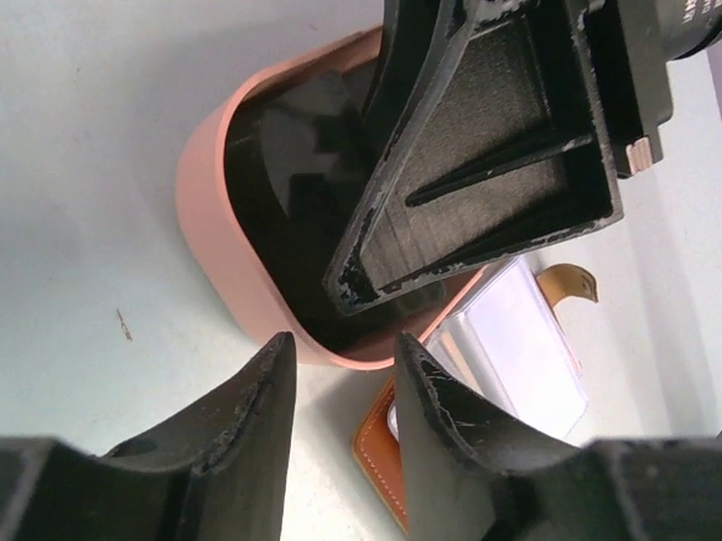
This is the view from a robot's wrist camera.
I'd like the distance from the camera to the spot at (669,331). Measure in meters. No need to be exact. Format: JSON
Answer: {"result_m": 0.42}
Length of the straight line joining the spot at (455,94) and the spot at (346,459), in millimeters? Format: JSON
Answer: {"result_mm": 144}
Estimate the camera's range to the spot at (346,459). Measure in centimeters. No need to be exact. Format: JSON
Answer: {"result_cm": 21}
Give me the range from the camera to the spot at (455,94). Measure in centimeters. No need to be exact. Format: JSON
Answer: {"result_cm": 14}
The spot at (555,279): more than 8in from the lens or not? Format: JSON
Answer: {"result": true}
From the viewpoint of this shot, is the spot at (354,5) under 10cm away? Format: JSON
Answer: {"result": false}
